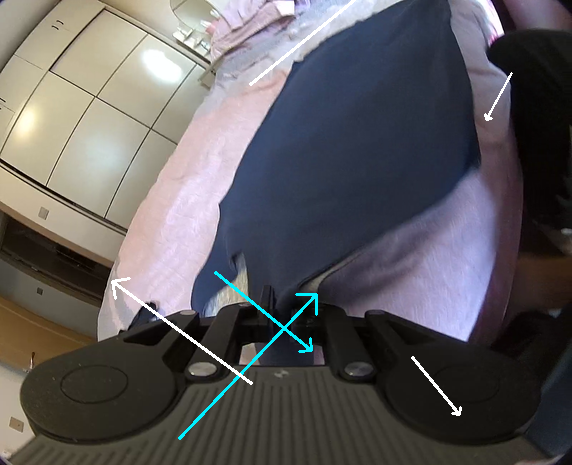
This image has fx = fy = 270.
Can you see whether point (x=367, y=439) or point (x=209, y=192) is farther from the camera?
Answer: point (x=209, y=192)
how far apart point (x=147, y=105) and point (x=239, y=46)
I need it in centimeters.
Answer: 126
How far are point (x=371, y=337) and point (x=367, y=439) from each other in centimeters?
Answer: 5
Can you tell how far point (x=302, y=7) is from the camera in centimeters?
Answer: 76
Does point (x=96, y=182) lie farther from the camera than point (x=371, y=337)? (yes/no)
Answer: Yes
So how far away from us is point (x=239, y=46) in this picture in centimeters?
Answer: 109
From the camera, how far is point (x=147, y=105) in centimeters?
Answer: 191
